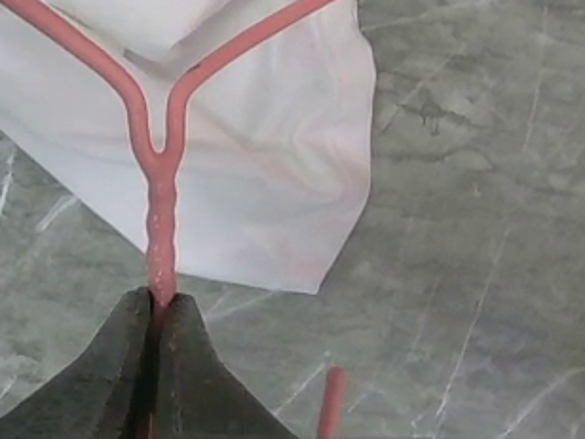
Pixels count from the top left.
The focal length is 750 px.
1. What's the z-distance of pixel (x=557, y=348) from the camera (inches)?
Pixel (x=557, y=348) sits about 13.8 in away.
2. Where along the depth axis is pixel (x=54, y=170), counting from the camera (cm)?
It's about 27.5 cm away.
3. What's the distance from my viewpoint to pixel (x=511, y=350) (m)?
Estimated at 0.346 m.
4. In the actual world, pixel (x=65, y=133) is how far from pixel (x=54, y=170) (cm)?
Somewhere around 2.0 cm.
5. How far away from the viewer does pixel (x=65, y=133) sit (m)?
The camera is 0.261 m from pixel (x=65, y=133).
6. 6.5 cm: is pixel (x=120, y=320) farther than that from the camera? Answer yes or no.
Yes
